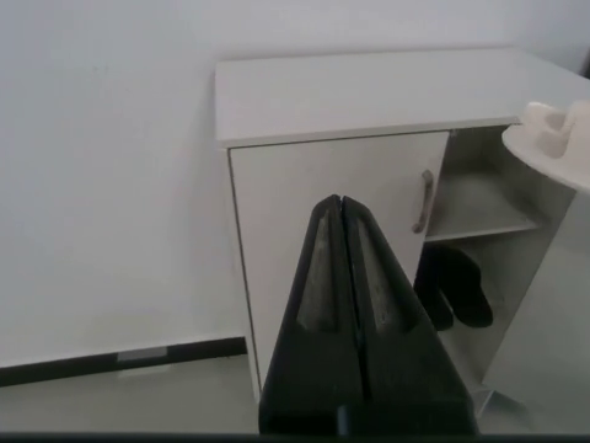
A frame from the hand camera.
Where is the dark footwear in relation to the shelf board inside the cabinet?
Under the shelf board
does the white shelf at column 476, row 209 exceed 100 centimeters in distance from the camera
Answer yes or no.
No.
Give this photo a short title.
Gripper facing a white cabinet
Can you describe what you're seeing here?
A dark gripper points toward a low white cabinet against a pale wall, with a closed door on one side and an open compartment holding dark footwear on the other.
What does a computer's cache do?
It keeps frequently used data close at hand so it can be accessed faster.
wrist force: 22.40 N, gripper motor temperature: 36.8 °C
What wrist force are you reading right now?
The wrist force reads 22.40 N.
